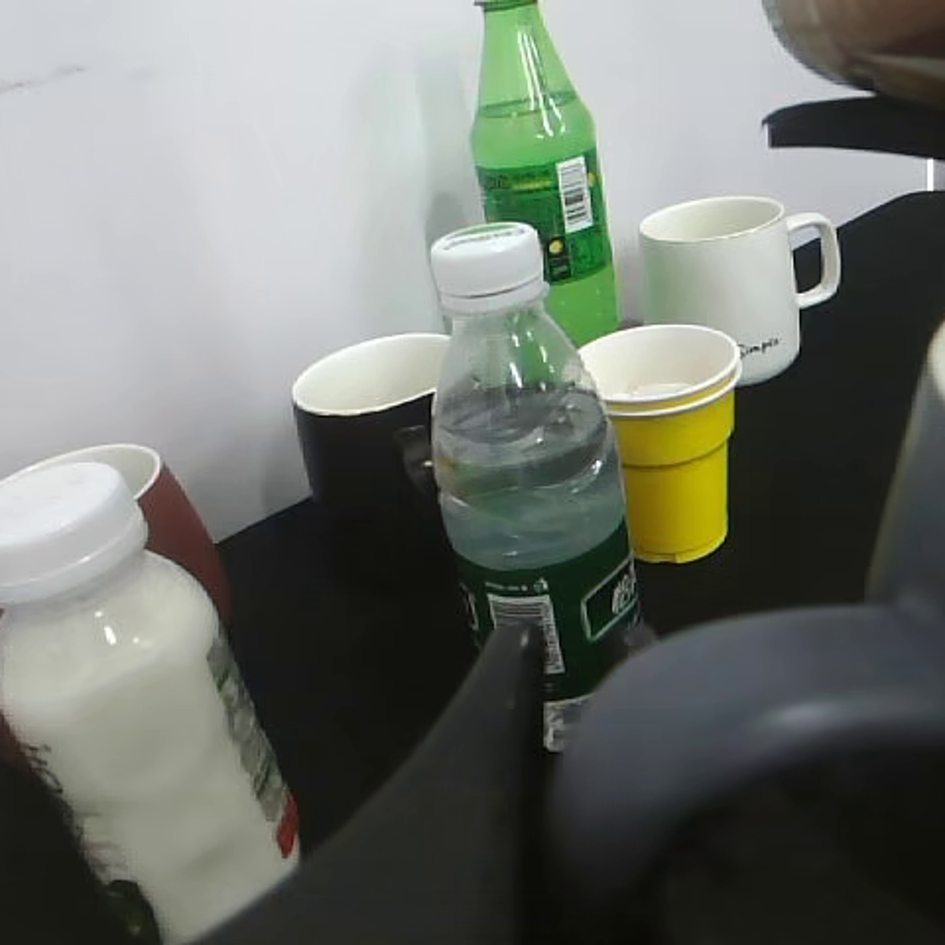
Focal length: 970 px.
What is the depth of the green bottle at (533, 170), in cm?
46.9
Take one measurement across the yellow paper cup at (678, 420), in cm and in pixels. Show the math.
Physical span ≈ 10.4 cm
Edges: (654, 326), (713, 552)
Span in the image = √((713 − 654)² + (552 − 326)²) = 234 px
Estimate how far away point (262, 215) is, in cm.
46.6
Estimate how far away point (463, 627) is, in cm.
38.6
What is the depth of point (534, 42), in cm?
45.5
